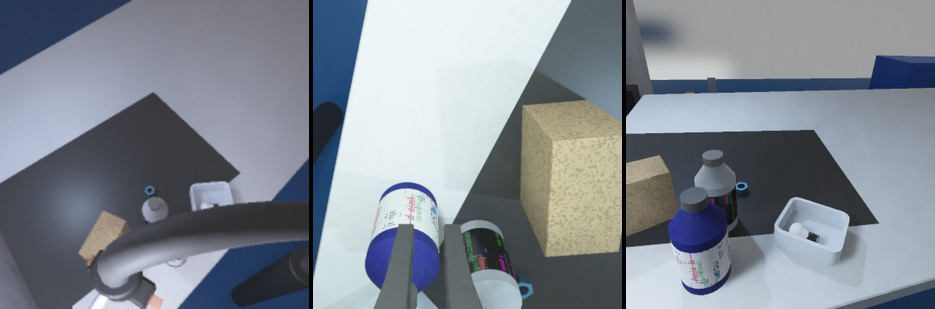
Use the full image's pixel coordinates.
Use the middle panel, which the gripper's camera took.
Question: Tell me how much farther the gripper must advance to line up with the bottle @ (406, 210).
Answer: Roughly 169 mm

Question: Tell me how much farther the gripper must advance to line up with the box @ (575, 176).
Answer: Roughly 131 mm

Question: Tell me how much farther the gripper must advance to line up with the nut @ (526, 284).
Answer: Roughly 210 mm

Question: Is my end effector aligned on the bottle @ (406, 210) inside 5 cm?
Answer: No

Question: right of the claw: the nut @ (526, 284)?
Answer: Yes

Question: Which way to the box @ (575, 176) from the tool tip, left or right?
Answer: Right

